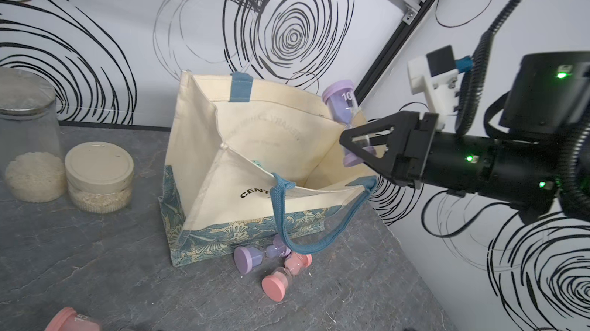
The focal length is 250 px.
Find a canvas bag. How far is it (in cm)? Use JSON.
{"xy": [254, 148], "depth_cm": 46.3}
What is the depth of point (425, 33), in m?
0.65
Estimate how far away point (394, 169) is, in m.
0.27
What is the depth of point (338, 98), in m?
0.34
